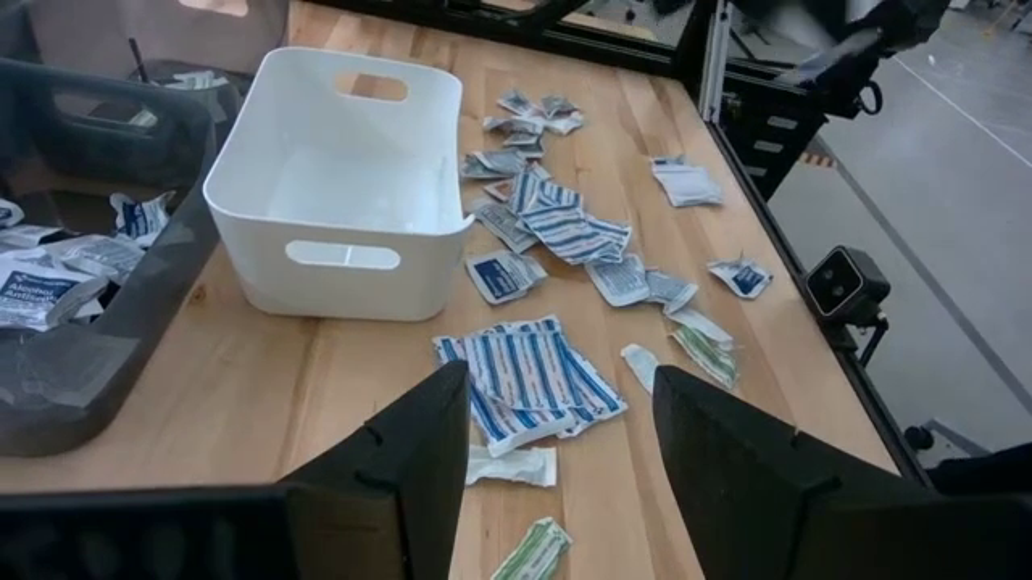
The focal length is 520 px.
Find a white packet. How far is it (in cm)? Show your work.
Pixel: (507, 273)
Opposite edges: (474, 283), (539, 264)
Size in the image = sqrt((539 - 474)^2 + (283 - 264)^2) = 68 px
Real size ≈ 5.1 cm
Depth = focal length * real size / size in the image = 520 * 5.1 / 68 = 39.0 cm
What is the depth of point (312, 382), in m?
0.288
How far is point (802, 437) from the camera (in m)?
0.074
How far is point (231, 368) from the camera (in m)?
0.283
